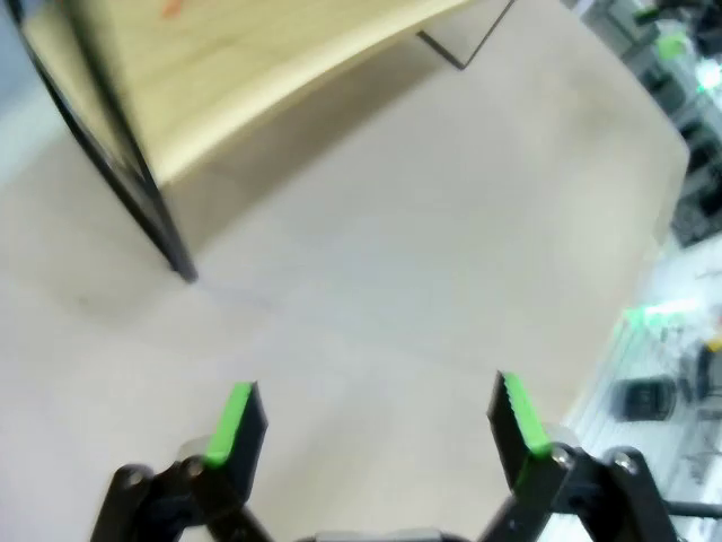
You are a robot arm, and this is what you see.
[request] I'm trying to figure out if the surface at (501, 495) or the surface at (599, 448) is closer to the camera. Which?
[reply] surface at (501, 495)
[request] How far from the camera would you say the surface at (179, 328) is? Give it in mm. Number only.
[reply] 320
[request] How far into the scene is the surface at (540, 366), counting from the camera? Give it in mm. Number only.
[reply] 415
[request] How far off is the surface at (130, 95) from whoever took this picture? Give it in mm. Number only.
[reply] 183
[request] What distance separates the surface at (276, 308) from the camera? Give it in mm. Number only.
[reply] 349
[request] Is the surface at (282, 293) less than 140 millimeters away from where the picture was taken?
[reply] no
